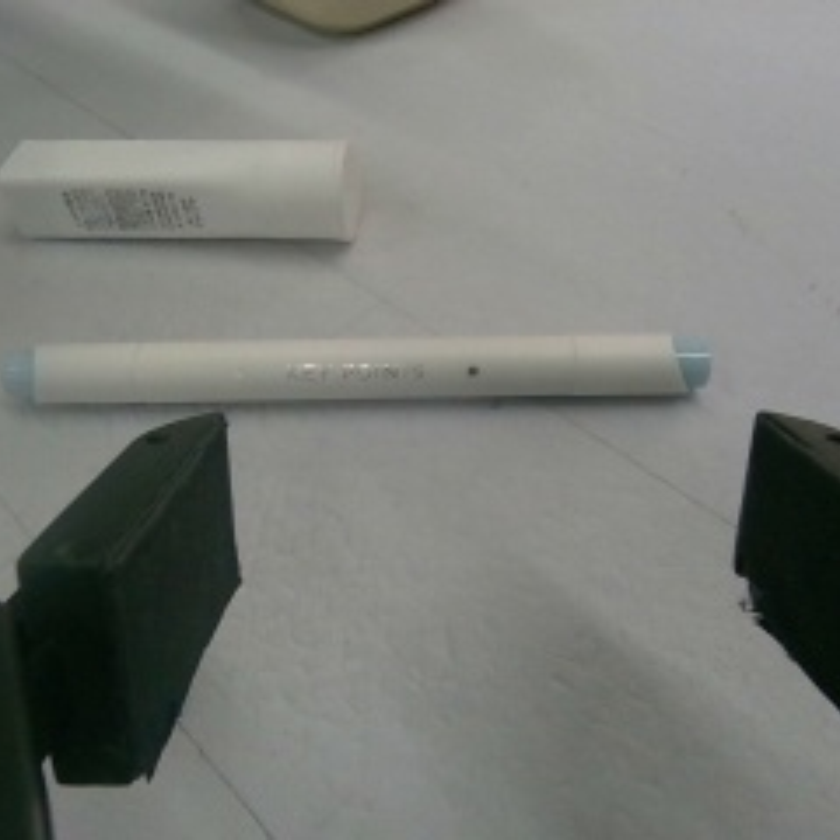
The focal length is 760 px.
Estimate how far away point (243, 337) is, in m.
0.177
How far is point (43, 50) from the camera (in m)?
0.277
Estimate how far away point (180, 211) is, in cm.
18.9
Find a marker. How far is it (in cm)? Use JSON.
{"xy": [358, 369], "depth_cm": 15.7}
